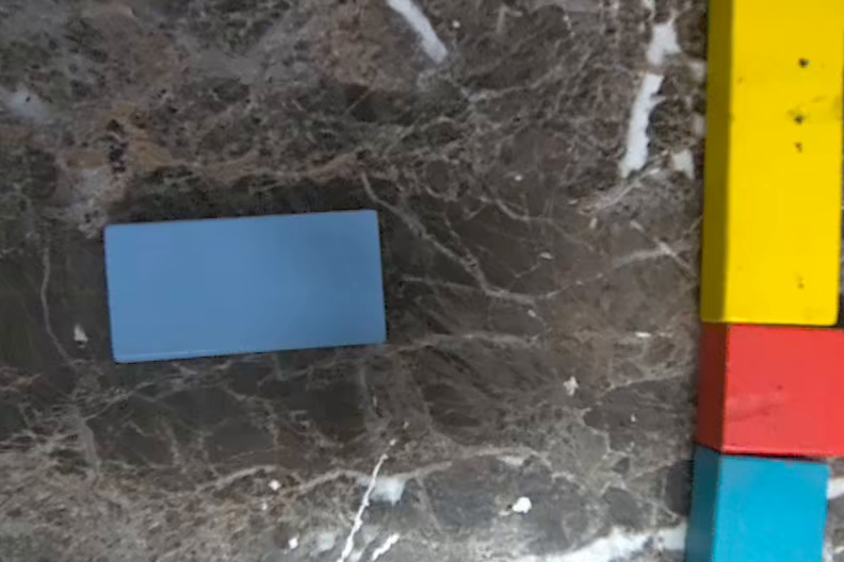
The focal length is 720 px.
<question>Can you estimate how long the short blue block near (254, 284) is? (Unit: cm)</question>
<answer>approx. 6.0 centimeters</answer>
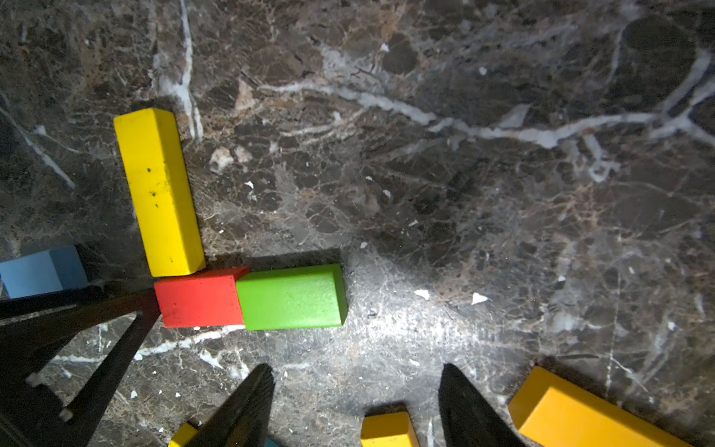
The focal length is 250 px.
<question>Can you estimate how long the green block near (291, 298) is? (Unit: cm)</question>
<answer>approx. 6.2 centimeters</answer>
